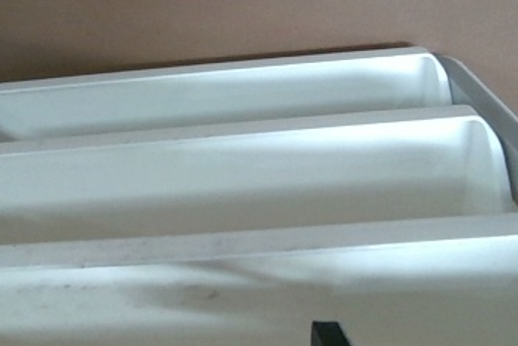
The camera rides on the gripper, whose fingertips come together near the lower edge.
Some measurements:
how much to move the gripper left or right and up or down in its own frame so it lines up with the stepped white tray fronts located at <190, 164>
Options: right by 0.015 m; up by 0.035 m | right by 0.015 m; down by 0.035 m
right by 0.015 m; up by 0.035 m
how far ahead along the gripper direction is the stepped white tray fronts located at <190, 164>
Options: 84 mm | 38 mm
84 mm
